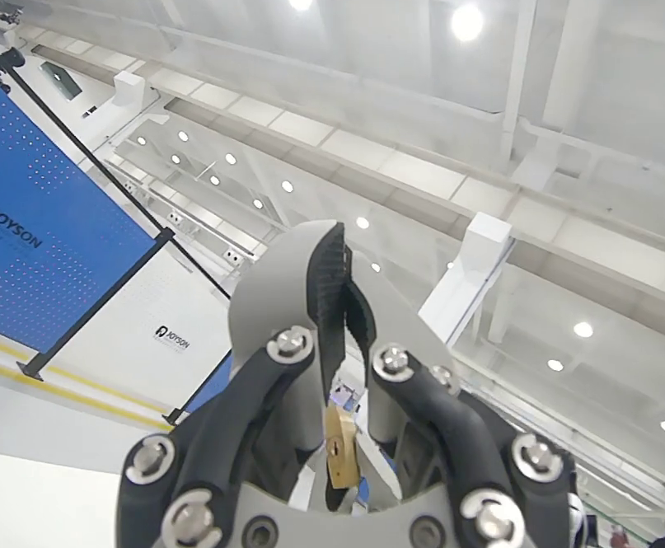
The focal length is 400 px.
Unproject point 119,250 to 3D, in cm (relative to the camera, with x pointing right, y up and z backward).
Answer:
(-128.3, 14.5, -242.7)

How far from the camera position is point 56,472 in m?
0.570

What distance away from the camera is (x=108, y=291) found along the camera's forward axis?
2502 mm

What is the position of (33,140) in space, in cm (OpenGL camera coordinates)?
(-139.1, 61.9, -182.6)

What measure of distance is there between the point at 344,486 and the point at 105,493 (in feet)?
1.825

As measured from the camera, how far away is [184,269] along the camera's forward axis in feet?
9.406

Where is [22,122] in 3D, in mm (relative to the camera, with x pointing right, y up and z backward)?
(-1396, 680, -1758)

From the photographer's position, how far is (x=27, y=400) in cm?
205.3

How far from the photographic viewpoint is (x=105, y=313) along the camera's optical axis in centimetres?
254.8

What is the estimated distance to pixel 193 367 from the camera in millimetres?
3434

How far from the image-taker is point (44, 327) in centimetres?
229.8

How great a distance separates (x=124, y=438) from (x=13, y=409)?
2.599 ft

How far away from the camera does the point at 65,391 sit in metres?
2.463

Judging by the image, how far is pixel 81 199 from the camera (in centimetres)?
211.8
